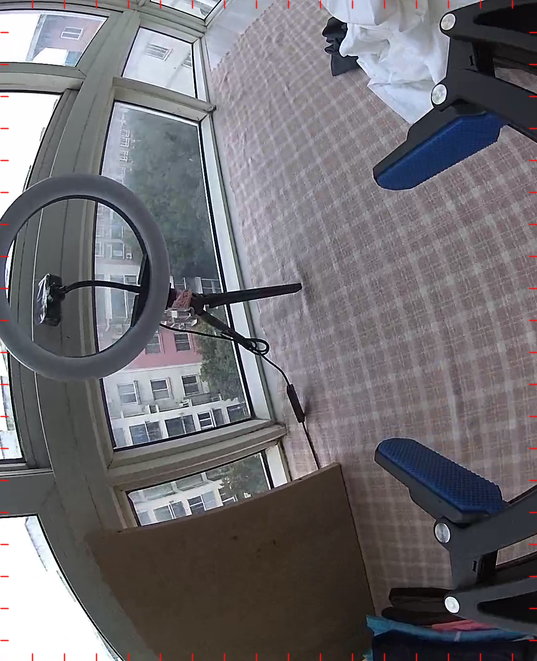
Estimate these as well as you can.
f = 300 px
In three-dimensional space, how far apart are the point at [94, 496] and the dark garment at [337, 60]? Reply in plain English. Just about 31.0 in.
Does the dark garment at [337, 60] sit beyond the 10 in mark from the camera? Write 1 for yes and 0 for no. 1
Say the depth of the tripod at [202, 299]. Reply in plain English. Maybe 17.6 in.
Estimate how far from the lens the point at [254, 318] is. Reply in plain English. That's 23.9 in.
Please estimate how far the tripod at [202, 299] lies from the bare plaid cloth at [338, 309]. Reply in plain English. 8.2 in or so.
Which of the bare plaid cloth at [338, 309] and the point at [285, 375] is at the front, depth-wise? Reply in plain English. The bare plaid cloth at [338, 309] is in front.
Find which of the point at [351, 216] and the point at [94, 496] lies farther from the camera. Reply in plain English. The point at [351, 216], it's more distant.
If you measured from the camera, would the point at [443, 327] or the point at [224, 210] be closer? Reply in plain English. The point at [443, 327] is the nearer one.
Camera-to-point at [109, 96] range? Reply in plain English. 20.0 in from the camera.
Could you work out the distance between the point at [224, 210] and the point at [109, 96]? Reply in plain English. Around 18.2 in, point to point.
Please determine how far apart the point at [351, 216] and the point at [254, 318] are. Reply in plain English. 11.1 in
